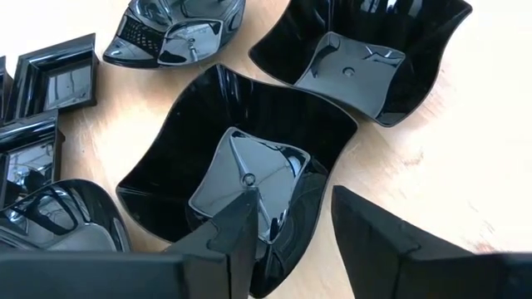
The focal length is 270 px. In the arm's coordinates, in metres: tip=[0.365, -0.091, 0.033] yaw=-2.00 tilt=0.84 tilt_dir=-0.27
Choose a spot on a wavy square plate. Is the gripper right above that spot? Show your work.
Wavy square plate: pixel (208, 149)
Where the gripper would land: (298, 212)
Error right in the picture ≈ -0.052 m
Error up in the picture ≈ 0.040 m
Picture right, in the arm's axes = (cos(yaw), sin(yaw)) = (cos(-2.00), sin(-2.00)) = (-0.416, -0.909)
Picture up, in the arm's axes = (-sin(yaw), cos(yaw)) = (0.909, -0.416)
Move = error right · picture right + error up · picture up = -0.052 · (-0.416, -0.909) + 0.040 · (0.909, -0.416) = (0.058, 0.031) m
New position = tip + move = (0.365, -0.091) + (0.058, 0.031) = (0.423, -0.060) m
Distance to move = √(0.058² + 0.031²) = 0.066 m
Lined up (within 0.02 m)? 0.066 ≥ 0.02, so no
